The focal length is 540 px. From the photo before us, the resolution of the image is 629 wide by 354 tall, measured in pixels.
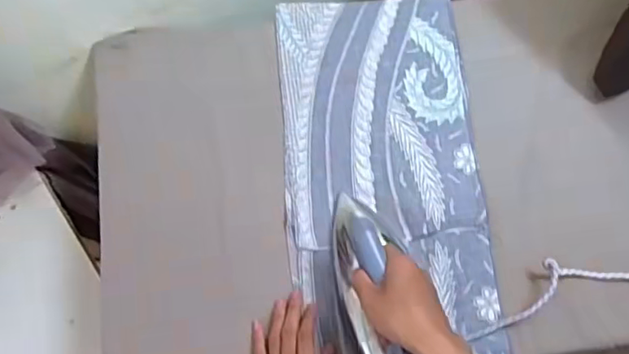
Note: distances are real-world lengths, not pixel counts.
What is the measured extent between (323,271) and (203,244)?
212 mm

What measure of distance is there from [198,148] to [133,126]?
8.5cm

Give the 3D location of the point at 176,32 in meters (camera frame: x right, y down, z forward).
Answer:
(-0.179, -0.192, 0.763)

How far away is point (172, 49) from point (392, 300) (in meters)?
0.472

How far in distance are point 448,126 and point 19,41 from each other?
0.516m

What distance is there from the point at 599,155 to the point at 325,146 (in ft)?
1.244

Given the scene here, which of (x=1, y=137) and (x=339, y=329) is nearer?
(x=339, y=329)

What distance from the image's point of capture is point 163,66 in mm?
754

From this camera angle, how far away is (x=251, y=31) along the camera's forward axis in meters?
0.822

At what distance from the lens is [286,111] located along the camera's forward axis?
0.698 metres

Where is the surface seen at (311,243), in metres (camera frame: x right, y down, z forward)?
(-0.001, 0.079, 0.635)

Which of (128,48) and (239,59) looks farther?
(239,59)

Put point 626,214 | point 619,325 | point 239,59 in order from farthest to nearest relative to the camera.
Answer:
point 239,59 → point 626,214 → point 619,325

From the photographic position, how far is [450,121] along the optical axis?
0.664 m

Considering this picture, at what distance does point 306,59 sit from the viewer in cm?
71.3

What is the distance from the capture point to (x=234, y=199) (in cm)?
79.9

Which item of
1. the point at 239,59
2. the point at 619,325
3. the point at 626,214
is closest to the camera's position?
the point at 619,325

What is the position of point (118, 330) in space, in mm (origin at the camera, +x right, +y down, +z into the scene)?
(-225, 181, 658)

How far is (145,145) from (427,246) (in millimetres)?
383

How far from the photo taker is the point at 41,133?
0.791 meters

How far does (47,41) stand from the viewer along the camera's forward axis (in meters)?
0.714

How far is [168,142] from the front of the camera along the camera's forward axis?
29.44 inches

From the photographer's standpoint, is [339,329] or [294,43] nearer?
[339,329]
